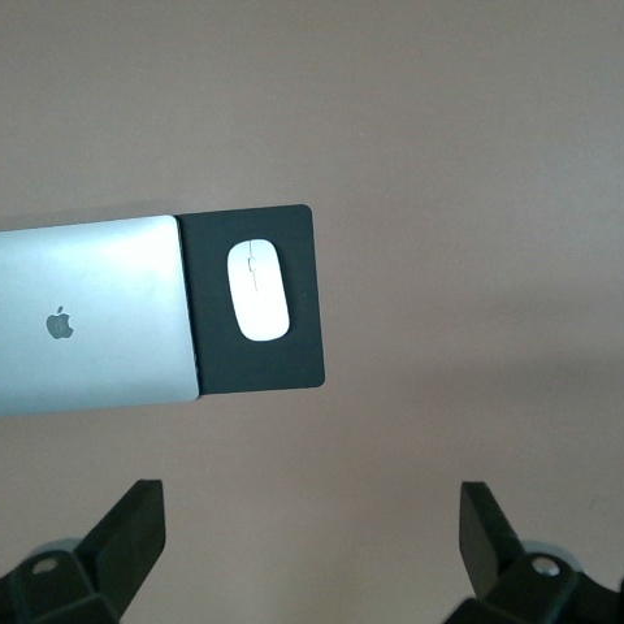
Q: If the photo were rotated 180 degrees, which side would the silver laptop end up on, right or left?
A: right
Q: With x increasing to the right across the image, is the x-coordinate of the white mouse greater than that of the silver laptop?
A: yes
